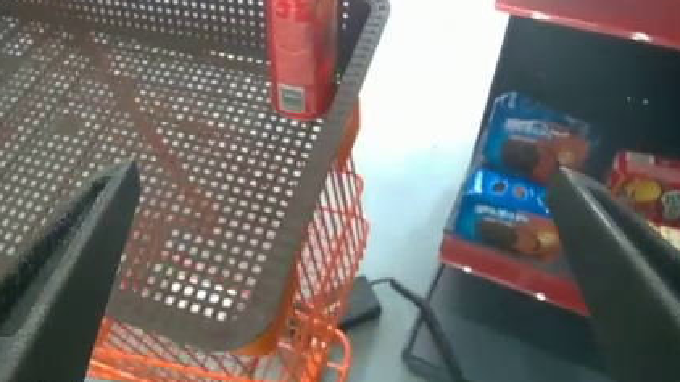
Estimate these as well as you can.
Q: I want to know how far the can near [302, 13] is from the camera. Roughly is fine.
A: 39 centimetres
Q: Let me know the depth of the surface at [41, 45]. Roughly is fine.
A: 55 centimetres
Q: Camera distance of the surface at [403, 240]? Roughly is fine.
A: 128 centimetres
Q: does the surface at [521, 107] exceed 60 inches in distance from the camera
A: no
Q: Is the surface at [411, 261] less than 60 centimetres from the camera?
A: no
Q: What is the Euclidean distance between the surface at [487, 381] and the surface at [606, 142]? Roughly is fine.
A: 52 centimetres
